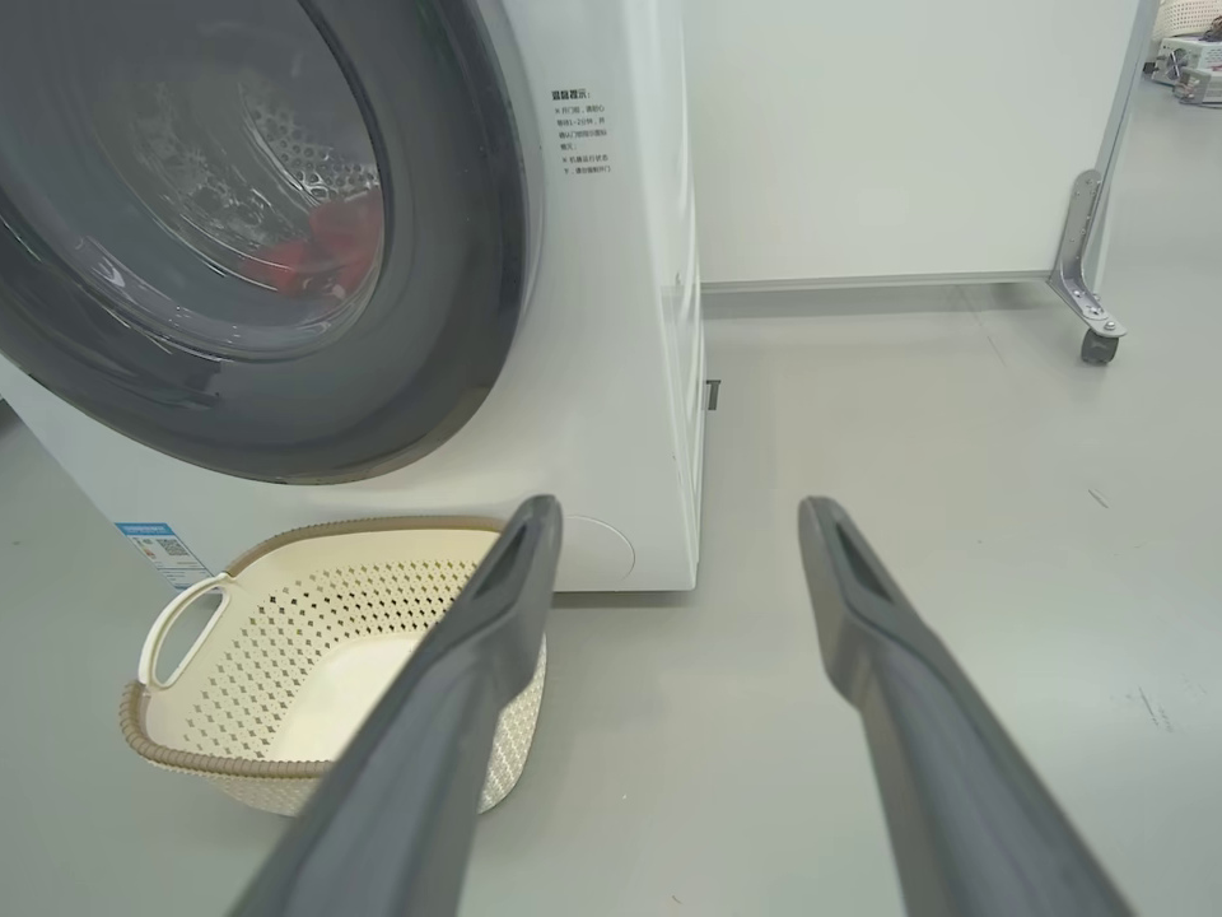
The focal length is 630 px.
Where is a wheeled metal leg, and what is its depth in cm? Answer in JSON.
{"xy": [1105, 329], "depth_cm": 82.3}
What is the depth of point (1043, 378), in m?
0.831
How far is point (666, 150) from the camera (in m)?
0.398
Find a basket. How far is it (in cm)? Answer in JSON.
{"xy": [341, 590], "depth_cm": 56.7}
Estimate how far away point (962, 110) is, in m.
0.799
